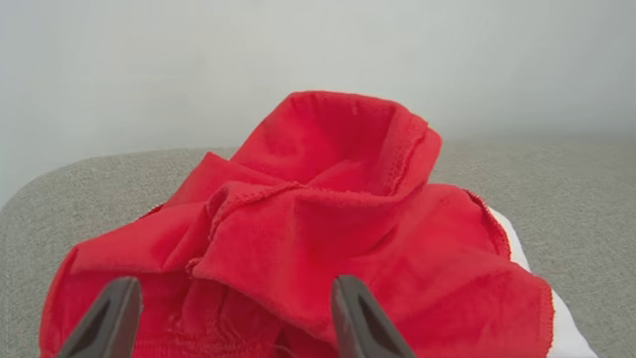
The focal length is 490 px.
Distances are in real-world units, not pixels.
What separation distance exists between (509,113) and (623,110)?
0.169m

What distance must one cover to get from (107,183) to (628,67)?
1.939 ft

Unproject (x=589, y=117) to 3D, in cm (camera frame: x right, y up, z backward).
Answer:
(32.4, 7.0, -64.1)

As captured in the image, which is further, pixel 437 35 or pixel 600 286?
pixel 437 35

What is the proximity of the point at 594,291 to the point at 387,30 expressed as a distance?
30.0 centimetres

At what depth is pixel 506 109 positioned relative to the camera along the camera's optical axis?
58.9 cm

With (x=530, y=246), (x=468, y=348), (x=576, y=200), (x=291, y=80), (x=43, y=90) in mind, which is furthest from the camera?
(x=291, y=80)

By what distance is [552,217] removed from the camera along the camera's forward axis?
1.053 ft

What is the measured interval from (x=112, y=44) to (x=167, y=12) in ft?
0.172

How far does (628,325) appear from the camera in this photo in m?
0.254

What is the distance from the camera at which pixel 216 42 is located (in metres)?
0.432

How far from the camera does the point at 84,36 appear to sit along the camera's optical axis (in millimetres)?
389

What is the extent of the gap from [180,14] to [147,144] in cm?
12.4

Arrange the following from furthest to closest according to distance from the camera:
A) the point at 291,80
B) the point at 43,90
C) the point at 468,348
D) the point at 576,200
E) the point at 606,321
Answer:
the point at 291,80 > the point at 43,90 > the point at 576,200 > the point at 606,321 > the point at 468,348

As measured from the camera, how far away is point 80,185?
27.3cm

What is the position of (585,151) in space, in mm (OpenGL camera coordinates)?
(215, 19, -425)

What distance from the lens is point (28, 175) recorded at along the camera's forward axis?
1.427 ft

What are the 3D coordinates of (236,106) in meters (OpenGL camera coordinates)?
(-0.078, 0.069, -0.475)

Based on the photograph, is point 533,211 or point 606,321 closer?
point 606,321

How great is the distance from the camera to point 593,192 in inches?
14.30

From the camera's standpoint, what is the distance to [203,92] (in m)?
0.454

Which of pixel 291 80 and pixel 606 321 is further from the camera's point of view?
pixel 291 80

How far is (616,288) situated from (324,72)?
30.8 centimetres
